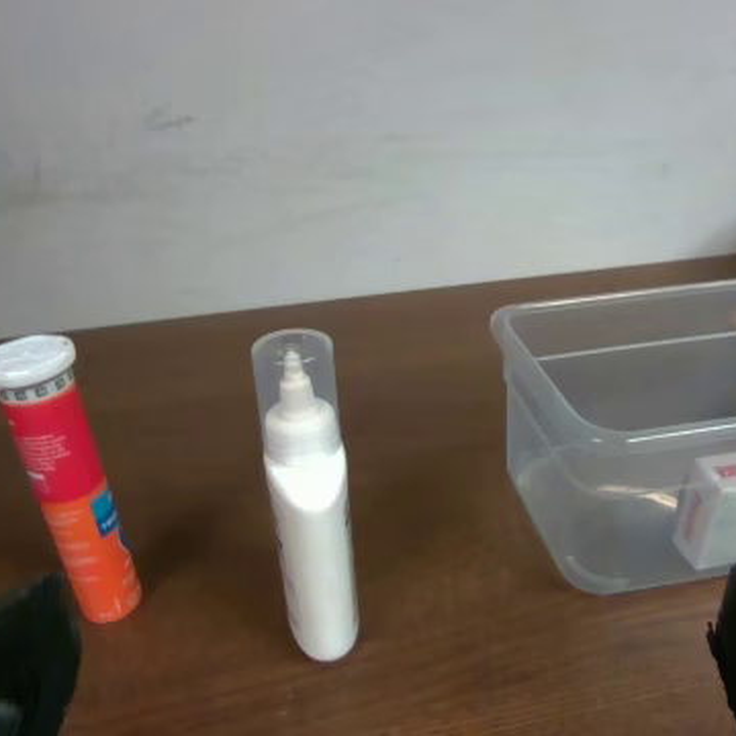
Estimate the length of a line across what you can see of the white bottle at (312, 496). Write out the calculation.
Real size ≈ 2.7 cm
Edges: (273, 501), (346, 492)
Size in the image = √((346 − 273)² + (501 − 492)²) = 74 px
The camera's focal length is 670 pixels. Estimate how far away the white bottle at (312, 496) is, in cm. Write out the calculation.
Depth = focal length × real size ÷ size in the image = 670 × 2.7 ÷ 74 = 24.4 cm
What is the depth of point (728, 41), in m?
0.604
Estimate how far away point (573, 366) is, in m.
0.383
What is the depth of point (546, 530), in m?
0.337
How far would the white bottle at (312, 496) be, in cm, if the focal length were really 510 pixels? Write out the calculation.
Depth = focal length × real size ÷ size in the image = 510 × 2.7 ÷ 74 = 18.6 cm
